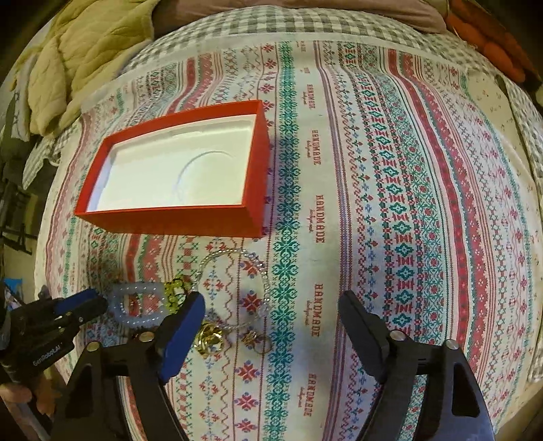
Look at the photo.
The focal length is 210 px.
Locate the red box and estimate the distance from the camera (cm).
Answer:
(176, 170), 14.7cm
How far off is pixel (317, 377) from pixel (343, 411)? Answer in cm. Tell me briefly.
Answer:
It comes to 4.0cm.
